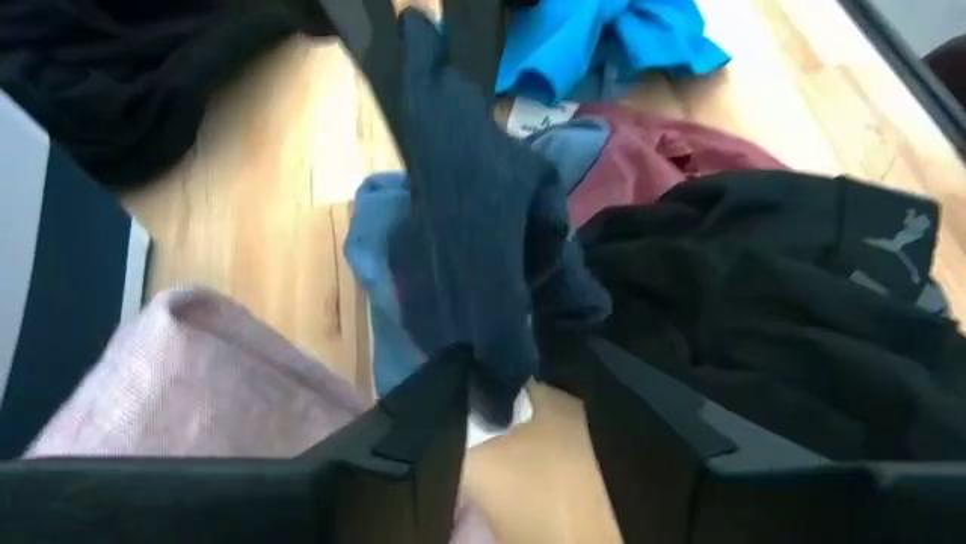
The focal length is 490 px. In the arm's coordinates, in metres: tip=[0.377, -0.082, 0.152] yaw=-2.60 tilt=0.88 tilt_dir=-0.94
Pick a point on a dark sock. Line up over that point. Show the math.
Dark sock: pixel (468, 227)
Going straight down, the gripper lands at: (532, 362)
Gap right in the image ≈ -0.012 m
Gap up in the image ≈ 0.023 m
Image right, in the arm's axes = (cos(yaw), sin(yaw)) = (cos(-2.60), sin(-2.60)) = (-0.857, -0.516)
Image up, in the arm's axes = (-sin(yaw), cos(yaw)) = (0.516, -0.857)
Move = gap right × image right + gap up × image up = -0.012 × (-0.857, -0.516) + 0.023 × (0.516, -0.857) = (0.022, -0.014) m
Target = tip + move = (0.377, -0.082) + (0.022, -0.014) = (0.399, -0.096) m
Distance to move = √(0.022² + (-0.014)²) = 0.026 m
Lined up to begin with (within 0.02 m)? 0.026 ≥ 0.02, so no
